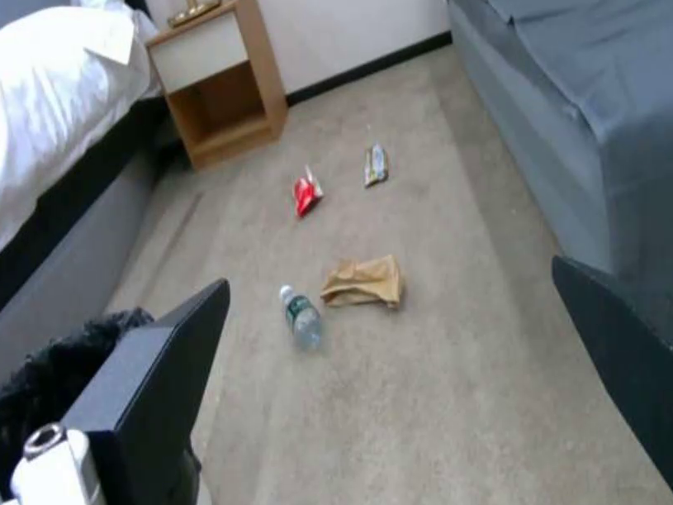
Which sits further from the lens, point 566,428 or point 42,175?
point 42,175
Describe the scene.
A bedroom floor has some litter on it, including a clear plastic bottle, a brown paper bag and two small wrappers. There are beds on the left and right, with a wooden nightstand by the wall. Dark gripper fingers and a black plastic bag show at the edges.
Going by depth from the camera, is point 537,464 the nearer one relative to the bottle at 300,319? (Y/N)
Y
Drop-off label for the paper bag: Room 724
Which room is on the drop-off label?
Room 724
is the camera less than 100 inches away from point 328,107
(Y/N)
Y
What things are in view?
A plastic bottle, a crumpled brown paper bag, a red wrapper, another small wrapper, a nightstand, two beds and a black plastic bag are in view.
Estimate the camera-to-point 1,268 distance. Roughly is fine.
roughly 40 inches
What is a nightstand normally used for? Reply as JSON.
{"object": "nightstand", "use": "holding items beside a bed"}
